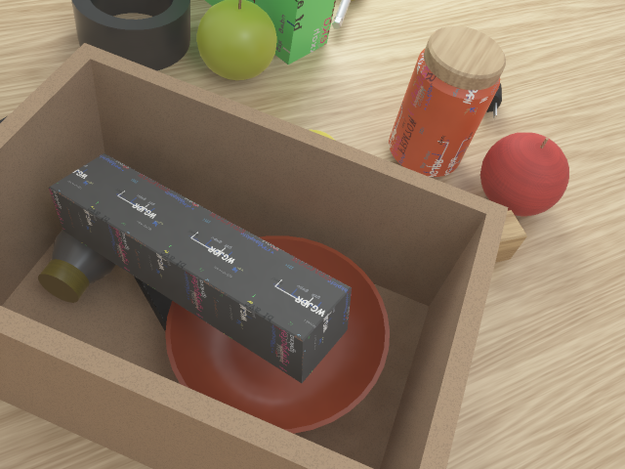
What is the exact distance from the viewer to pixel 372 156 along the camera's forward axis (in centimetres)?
40.4

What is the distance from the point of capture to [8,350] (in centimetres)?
31.3

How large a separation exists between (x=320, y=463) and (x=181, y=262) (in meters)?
0.132

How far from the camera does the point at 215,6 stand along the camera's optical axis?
0.565 metres

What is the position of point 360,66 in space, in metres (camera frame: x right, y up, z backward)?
(0.050, 0.172, -0.645)

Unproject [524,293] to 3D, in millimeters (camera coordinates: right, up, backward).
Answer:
(172, -48, -510)

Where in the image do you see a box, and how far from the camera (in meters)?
(206, 264), 0.347 meters

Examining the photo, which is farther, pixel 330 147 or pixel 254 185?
pixel 254 185

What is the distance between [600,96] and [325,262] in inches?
16.37

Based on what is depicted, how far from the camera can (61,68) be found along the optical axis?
1.332 feet

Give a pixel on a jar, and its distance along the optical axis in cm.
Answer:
(446, 100), 49.2 cm

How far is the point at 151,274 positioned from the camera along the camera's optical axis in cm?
37.3

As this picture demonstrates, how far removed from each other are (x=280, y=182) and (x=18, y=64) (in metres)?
0.301

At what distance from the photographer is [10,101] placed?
1.781ft

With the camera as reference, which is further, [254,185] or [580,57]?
[580,57]

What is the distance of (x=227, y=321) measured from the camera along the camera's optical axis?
35.0 centimetres

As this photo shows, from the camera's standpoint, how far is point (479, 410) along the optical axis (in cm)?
44.3

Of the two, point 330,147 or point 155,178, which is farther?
point 155,178

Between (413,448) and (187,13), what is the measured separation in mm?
443
